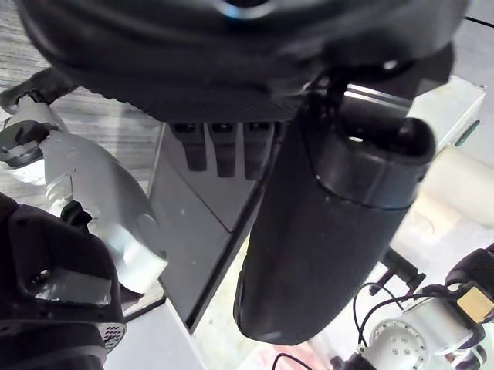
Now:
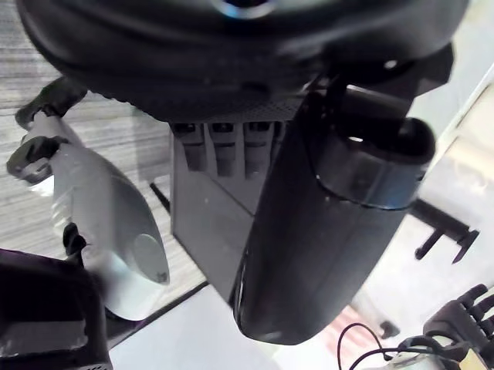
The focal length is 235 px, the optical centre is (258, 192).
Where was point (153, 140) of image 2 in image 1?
[136, 144]
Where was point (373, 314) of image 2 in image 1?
[326, 348]
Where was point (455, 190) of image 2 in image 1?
[408, 234]
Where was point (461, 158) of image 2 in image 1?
[417, 208]
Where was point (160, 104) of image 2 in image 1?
on the gripper
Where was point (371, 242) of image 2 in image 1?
on the gripper
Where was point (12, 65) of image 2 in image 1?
[11, 44]
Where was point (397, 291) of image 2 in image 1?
[350, 326]
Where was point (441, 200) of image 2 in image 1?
[396, 242]
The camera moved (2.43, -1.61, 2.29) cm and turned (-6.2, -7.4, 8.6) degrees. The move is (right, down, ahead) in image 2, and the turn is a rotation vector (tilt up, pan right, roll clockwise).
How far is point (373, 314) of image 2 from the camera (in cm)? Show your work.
Same point in image 1: (326, 348)
Lens distortion: small
Without the rotation = (326, 348) rotated by (6.2, 7.4, -8.6) degrees = (376, 307)
Disparity in y = 307 - 314 = -7 px, too small to triangulate
Depth by eye ≈ 91.3 cm
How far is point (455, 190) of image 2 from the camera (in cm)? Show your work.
Same point in image 1: (408, 234)
Lens distortion: small
Without the rotation = (408, 234) rotated by (6.2, 7.4, -8.6) degrees = (456, 184)
Disparity in y = 184 - 190 = -6 px, too small to triangulate
Depth by eye ≈ 60.9 cm
